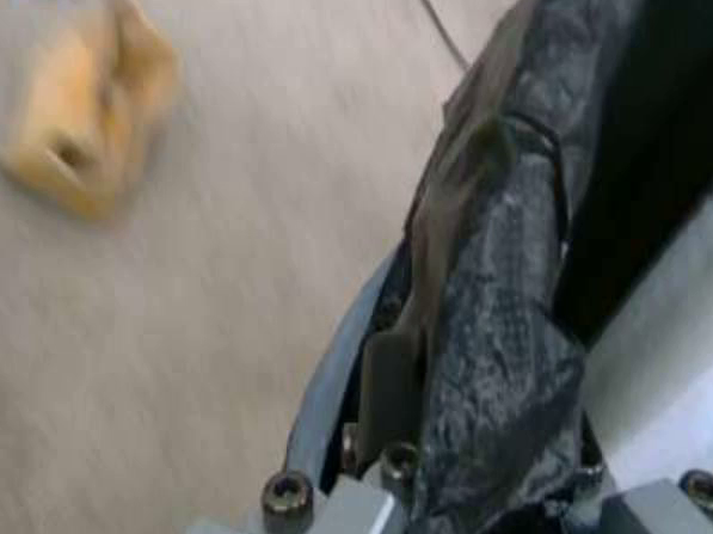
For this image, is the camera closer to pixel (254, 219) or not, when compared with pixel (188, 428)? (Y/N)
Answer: N
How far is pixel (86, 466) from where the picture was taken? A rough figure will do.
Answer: 468 mm
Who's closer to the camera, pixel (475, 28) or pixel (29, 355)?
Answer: pixel (29, 355)
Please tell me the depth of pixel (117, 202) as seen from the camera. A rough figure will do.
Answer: 588 mm
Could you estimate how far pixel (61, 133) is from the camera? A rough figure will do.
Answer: 519 mm
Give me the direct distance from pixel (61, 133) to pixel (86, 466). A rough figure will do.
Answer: 211 mm
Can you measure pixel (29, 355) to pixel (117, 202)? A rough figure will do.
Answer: 148 mm
